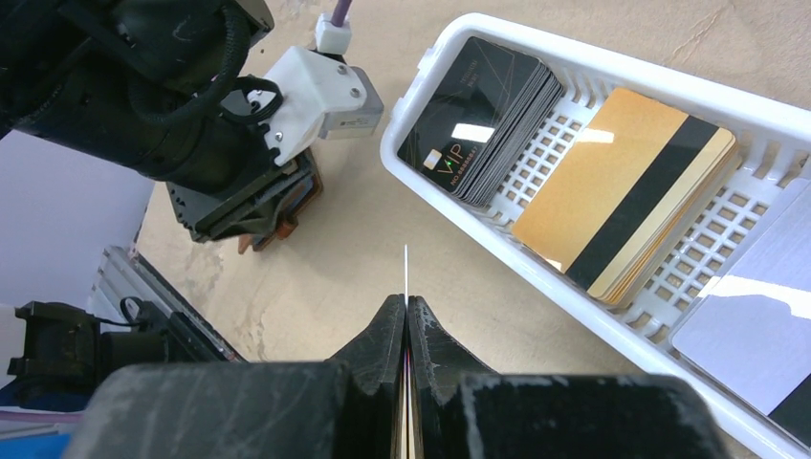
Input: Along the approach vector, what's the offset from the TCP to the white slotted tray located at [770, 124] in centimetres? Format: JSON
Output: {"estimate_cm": 4.9}
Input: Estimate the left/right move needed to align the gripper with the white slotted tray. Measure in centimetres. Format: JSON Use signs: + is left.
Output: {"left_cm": -13.3}
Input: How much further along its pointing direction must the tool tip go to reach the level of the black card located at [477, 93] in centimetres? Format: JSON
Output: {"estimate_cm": 14.0}
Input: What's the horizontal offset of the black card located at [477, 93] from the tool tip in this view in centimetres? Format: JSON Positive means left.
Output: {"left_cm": -3.9}
